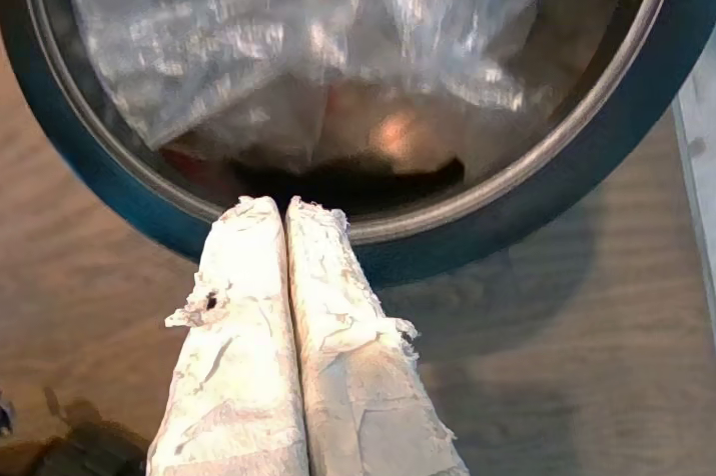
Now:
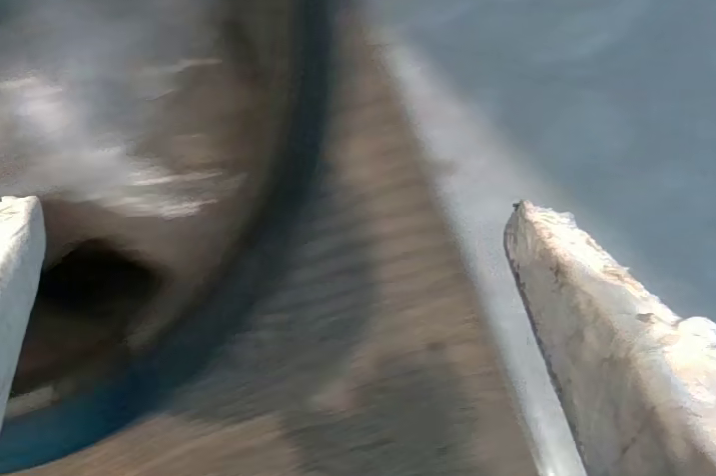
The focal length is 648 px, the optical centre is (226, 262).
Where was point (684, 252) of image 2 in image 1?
out of view
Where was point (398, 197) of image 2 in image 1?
[638, 169]
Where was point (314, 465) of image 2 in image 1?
[489, 416]
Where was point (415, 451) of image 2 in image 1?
[597, 427]
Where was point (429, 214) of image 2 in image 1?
[668, 192]
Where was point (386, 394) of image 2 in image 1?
[579, 364]
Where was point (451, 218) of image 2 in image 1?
[693, 200]
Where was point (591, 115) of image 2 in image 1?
out of view
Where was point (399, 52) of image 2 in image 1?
hidden
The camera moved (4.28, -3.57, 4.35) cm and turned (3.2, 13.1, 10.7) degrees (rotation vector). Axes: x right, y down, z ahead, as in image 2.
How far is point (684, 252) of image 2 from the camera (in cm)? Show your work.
In image 1: out of view, so can't triangulate
Depth ~ 50.1 cm
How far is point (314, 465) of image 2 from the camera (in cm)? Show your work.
In image 1: (489, 416)
Lens distortion: small
Without the rotation = (489, 416) rotated by (-3.2, -13.1, -10.7) degrees = (357, 407)
Parallax in y = 407 - 465 = -58 px
Pixels from centre = 407 - 262 = 145 px
Depth = (focal length * move down - pixels from centre * move ahead) / parallax = (648 * (-3.57) - 145 * 4.35) / (-58) = (-2313.36 - 630.75) / (-58) = -2944.11 / (-58) = 50.8 cm
